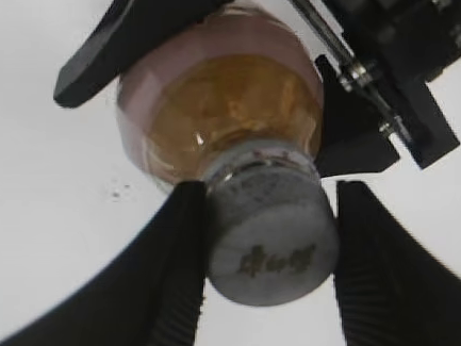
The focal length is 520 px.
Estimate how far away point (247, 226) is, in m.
0.103
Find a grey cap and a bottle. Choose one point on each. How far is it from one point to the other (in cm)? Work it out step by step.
Grey cap: at (274, 243), depth ~ 10.5 cm
Bottle: at (219, 108), depth ~ 13.1 cm
Offset in the image plane ~ 3.1 cm
Depth offset = 13.1 - 10.5 = 2.6 cm
Distance = sqrt(offset in the image plane**2 + depth offset**2) = sqrt(3.1**2 + 2.6**2) = 4.0 cm
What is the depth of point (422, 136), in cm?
19.9
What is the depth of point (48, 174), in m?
0.326
